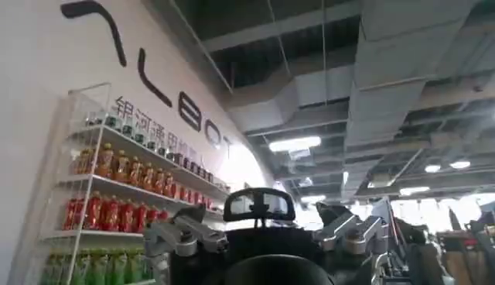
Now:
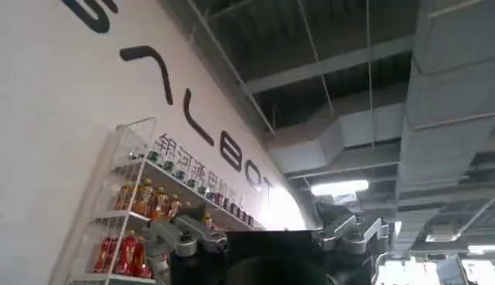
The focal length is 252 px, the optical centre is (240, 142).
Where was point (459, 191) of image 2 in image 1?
[395, 144]
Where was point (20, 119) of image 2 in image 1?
out of view
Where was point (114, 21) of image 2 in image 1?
out of view
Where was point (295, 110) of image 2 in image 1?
[252, 67]
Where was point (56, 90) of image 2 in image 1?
out of view
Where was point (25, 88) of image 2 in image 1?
out of view
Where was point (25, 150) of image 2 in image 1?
out of view
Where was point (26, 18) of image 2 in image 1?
out of view
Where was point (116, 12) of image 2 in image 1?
out of view
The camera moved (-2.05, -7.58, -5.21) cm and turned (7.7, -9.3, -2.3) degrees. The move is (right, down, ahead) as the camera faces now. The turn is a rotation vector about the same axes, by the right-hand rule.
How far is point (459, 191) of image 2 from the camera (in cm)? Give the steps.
In image 1: (395, 144)
Lens distortion: small
Without the rotation = (395, 144) rotated by (-7.7, 9.3, 2.3) degrees = (460, 189)
Shift in y = 189 - 191 = -2 px, too small to triangulate
Estimated depth: about 310.4 cm
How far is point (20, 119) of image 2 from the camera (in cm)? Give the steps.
In image 1: out of view, so can't triangulate
Estimated depth: about 88.0 cm
